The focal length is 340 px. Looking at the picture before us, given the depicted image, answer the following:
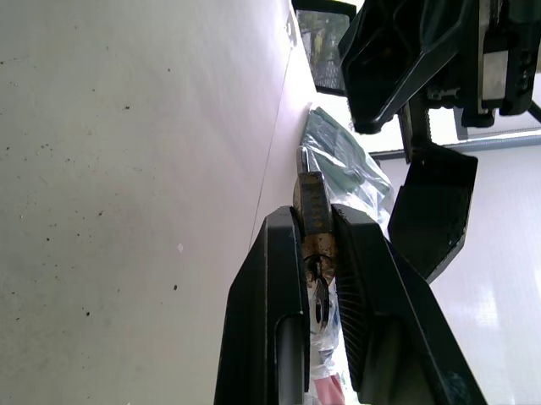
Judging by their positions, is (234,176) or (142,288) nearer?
(142,288)

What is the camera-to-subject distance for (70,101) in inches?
6.43

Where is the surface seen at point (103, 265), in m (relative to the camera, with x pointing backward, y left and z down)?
(-0.174, 0.088, 0.033)

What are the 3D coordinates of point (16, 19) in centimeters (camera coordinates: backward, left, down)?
(-14.1, 11.0, -7.9)

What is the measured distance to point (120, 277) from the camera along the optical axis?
0.603 ft

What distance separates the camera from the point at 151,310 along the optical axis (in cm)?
20.5

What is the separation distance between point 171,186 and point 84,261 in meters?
0.086

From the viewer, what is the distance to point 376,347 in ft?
0.204

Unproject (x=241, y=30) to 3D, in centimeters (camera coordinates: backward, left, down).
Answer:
(-38.9, 3.4, -20.3)

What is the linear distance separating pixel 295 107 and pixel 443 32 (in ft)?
1.576

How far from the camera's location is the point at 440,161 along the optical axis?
145 millimetres

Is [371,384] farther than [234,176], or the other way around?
[234,176]

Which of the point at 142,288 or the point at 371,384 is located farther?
the point at 142,288

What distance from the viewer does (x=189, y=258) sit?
248 mm

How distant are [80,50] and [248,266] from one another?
167mm

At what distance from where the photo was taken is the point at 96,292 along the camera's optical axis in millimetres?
168

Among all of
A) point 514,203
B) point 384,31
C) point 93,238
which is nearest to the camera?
point 384,31

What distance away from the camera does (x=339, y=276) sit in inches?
3.20

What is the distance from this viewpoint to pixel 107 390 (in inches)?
6.66

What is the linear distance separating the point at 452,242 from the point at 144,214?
168 mm

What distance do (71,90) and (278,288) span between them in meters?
0.160

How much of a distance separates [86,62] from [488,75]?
0.185 m

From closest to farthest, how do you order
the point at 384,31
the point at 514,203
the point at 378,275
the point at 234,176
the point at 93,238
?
the point at 378,275, the point at 384,31, the point at 93,238, the point at 234,176, the point at 514,203
